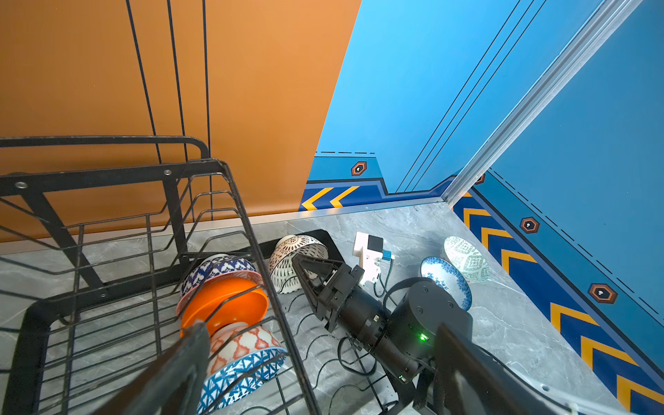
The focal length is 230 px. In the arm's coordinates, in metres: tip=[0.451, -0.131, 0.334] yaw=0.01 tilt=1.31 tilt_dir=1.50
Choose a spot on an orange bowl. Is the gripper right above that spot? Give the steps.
Orange bowl: pixel (245, 309)
Going straight down, the gripper lands: below the picture
Offset right in the picture ~ -0.038 m
Offset up in the picture ~ 0.114 m
Picture right, in the arm's axes = (cos(yaw), sin(yaw)) = (cos(0.01), sin(0.01)) = (1.000, 0.010)
Picture up, in the arm's axes = (-sin(yaw), cos(yaw)) = (-0.010, 1.000)
Move = offset right * picture right + offset up * picture up = -0.038 * (1.000, 0.010) + 0.114 * (-0.010, 1.000) = (-0.039, 0.114) m
New position = tip + move = (0.451, -0.131) + (-0.039, 0.114) = (0.412, -0.017) m
Distance to move = sqrt((-0.039)**2 + 0.114**2) = 0.120 m
Lined up (within 0.02 m)? 0.120 >= 0.02, so no
